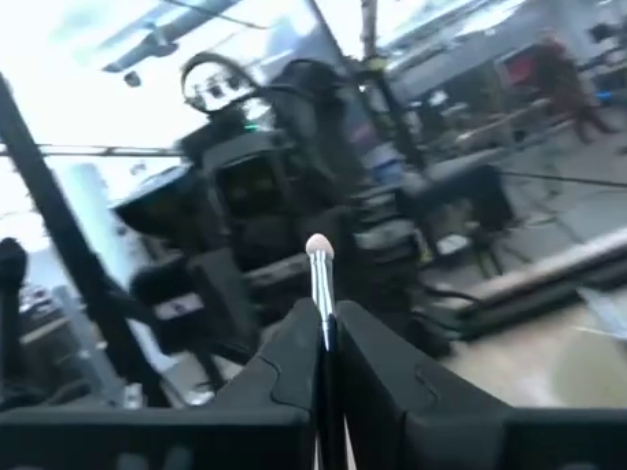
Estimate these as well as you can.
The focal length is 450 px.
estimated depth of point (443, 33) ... 4.3 m.
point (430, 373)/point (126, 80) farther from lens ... Point (126, 80).
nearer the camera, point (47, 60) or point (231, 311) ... Point (231, 311).
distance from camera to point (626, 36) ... 3.9 m.
